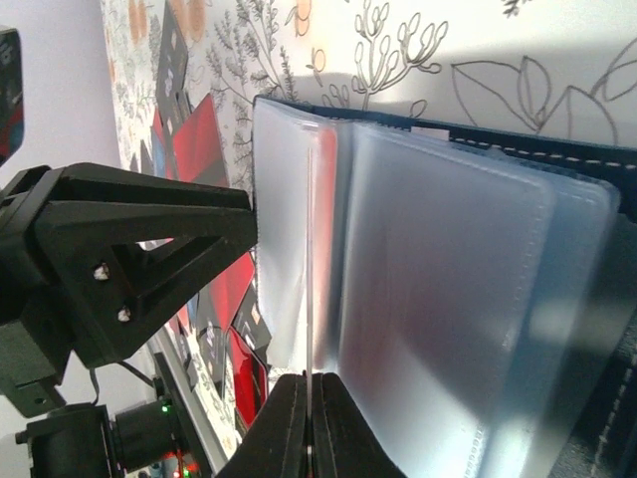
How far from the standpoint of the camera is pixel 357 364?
12.8 centimetres

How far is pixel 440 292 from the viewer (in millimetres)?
93

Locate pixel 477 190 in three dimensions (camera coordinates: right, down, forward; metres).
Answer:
(0.030, -0.009, 0.081)

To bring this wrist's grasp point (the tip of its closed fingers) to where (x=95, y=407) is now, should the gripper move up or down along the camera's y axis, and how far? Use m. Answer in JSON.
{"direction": "down", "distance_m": 0.138}

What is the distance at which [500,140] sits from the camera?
0.291 ft

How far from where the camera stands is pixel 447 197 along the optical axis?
8.8 cm

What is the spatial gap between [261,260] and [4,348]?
0.095m

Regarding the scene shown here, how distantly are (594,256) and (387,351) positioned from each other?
5.8 centimetres

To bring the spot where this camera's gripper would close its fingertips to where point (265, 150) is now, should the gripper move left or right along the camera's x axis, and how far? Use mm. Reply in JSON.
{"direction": "left", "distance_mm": 19}

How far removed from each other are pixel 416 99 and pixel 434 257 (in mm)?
41

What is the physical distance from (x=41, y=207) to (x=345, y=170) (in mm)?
114

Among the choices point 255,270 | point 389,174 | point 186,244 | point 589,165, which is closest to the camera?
point 589,165

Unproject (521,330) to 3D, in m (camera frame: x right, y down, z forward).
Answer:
(0.036, 0.016, 0.076)

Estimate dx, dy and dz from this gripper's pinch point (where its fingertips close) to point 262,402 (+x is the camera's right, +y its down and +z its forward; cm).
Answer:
(-3.1, 5.8, 14.4)

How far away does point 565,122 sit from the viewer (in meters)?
0.077

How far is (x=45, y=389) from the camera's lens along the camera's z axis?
0.150m

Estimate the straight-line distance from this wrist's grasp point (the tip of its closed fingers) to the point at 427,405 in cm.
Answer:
2.7

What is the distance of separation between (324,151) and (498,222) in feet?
0.185

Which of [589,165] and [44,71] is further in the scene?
[44,71]

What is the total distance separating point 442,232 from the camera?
0.296 ft

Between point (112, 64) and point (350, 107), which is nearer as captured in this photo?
point (350, 107)

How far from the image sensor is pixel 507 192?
0.246 ft

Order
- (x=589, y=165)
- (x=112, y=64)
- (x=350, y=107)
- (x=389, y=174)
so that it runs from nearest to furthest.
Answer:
(x=589, y=165) → (x=389, y=174) → (x=350, y=107) → (x=112, y=64)

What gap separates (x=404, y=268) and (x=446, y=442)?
4.0cm

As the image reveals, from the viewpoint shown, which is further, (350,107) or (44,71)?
(44,71)

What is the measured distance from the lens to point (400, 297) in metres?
0.106

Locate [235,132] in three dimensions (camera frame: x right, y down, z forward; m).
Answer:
(-0.042, -0.053, 0.212)
